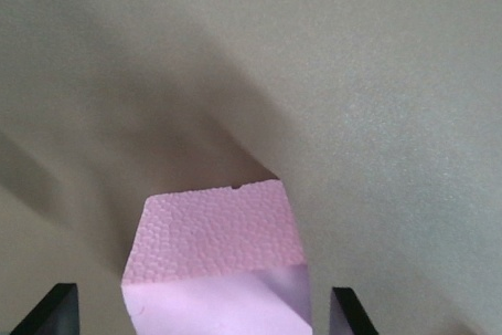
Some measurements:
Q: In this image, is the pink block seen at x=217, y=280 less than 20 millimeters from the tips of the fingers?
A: no
